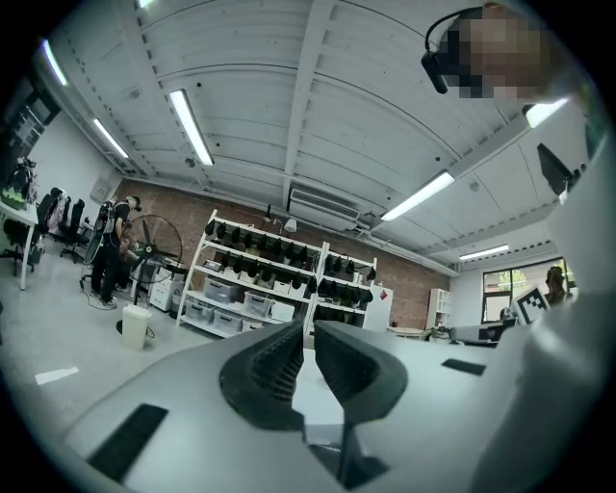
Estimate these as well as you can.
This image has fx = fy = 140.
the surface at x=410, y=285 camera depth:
377 centimetres
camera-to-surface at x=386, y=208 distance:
274 centimetres
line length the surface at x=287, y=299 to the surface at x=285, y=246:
110 centimetres
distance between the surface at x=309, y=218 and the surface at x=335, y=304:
196 centimetres
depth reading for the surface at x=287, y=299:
282 centimetres
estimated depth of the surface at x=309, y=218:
329 centimetres
